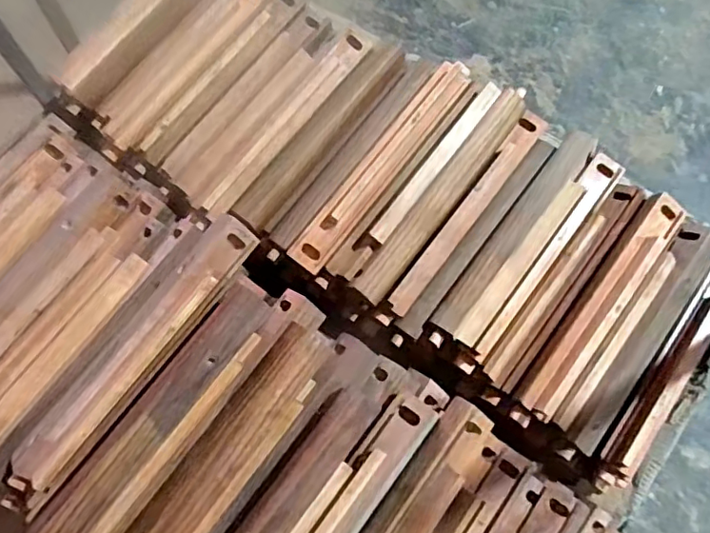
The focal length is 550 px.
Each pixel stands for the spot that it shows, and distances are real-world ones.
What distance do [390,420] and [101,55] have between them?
0.737m

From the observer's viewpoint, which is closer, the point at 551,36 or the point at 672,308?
the point at 672,308

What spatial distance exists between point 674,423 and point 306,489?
0.590 metres

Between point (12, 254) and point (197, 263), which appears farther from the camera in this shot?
point (12, 254)

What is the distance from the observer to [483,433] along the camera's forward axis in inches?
26.34

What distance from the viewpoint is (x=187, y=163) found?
830 millimetres

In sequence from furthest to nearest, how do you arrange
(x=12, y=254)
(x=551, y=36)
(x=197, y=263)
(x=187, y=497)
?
(x=551, y=36) → (x=12, y=254) → (x=197, y=263) → (x=187, y=497)

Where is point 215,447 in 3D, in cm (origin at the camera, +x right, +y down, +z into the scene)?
(-15.6, 20.3, 62.1)

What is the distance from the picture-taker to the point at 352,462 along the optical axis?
0.637 meters

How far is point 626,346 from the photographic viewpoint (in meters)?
0.759

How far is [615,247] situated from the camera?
2.611 feet

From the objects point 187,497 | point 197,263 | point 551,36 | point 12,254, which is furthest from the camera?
point 551,36

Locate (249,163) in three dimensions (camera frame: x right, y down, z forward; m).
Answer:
(-0.151, -0.148, 0.794)

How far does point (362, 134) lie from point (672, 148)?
72.3 centimetres

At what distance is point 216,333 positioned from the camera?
626 mm

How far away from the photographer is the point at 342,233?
76.3cm

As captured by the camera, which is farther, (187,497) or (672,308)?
(672,308)

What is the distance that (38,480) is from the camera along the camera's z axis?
618 mm

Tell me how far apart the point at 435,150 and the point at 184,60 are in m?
0.420

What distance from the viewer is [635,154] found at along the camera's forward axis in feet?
3.779

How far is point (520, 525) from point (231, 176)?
0.604 m

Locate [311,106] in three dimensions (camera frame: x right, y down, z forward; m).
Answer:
(-0.064, -0.237, 0.816)

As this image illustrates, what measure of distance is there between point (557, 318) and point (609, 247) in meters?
0.133
